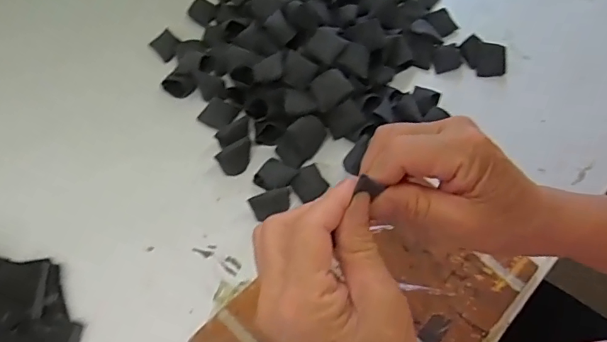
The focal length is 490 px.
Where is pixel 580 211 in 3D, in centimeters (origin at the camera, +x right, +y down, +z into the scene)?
(16.2, 2.4, 28.4)

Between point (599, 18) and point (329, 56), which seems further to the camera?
point (599, 18)

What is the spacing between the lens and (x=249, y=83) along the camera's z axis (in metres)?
0.56

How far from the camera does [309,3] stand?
620 mm

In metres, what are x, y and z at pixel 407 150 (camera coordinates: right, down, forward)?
(0.053, -0.011, 0.248)

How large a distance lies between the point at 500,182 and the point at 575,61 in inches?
18.64

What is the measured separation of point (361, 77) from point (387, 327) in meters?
0.37

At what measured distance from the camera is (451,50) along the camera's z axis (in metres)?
0.61

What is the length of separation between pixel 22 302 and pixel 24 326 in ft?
0.07

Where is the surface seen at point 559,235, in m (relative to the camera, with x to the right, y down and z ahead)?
(0.140, 0.035, 0.267)

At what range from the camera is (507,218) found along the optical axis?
0.25 meters

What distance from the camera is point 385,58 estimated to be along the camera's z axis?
1.907ft

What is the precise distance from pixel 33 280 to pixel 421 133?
0.39 m

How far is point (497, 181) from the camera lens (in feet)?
0.80

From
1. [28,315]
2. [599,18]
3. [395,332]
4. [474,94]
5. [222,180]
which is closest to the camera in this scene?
[395,332]

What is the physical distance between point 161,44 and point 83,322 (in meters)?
0.36

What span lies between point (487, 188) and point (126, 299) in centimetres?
35.9

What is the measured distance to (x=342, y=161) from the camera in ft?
1.77

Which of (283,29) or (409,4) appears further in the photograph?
(409,4)

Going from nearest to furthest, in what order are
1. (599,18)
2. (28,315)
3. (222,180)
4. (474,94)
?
(28,315)
(222,180)
(474,94)
(599,18)

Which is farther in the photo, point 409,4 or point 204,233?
point 409,4

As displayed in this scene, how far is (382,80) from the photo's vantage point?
1.885ft

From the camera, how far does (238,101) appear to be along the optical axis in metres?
0.57
